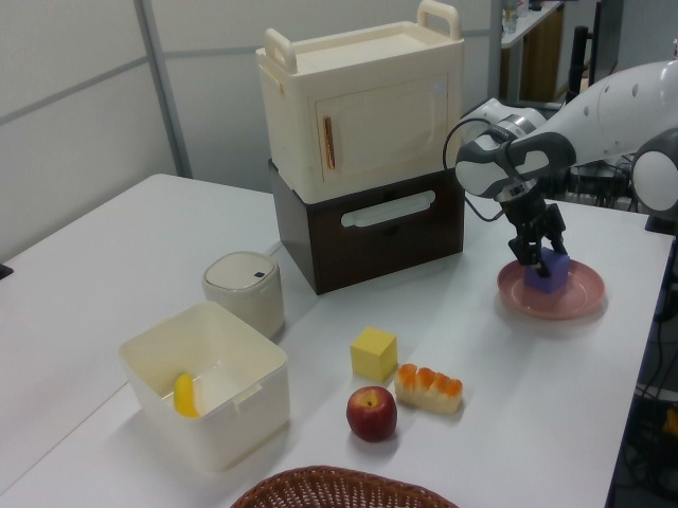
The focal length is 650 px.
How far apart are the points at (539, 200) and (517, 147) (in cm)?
27.7
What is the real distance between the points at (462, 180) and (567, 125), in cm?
23.0
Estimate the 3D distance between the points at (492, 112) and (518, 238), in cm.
24.5
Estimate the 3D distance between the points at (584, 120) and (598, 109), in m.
0.027
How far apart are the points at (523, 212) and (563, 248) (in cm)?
14.0
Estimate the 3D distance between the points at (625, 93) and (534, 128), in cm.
26.8
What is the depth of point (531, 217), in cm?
119.8
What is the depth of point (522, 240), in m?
1.204
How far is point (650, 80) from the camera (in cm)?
77.1
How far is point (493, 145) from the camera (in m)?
1.049
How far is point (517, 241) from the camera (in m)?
1.202
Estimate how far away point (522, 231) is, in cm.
121.4
